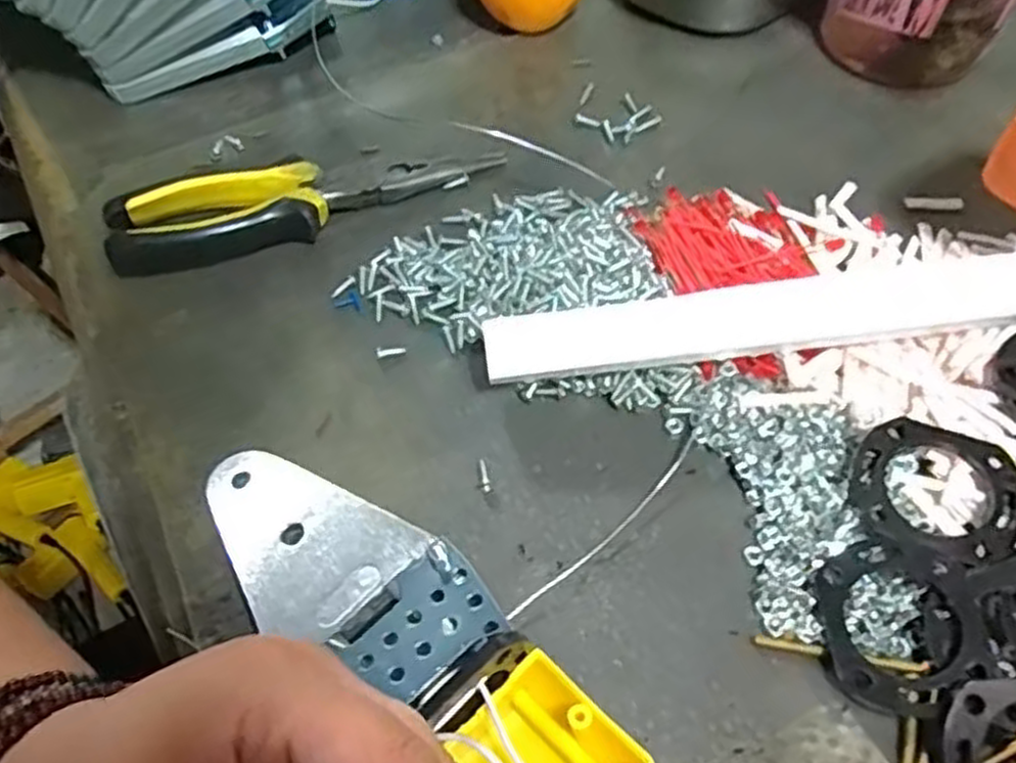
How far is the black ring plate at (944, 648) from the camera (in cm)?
26.2
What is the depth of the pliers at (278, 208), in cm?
37.7
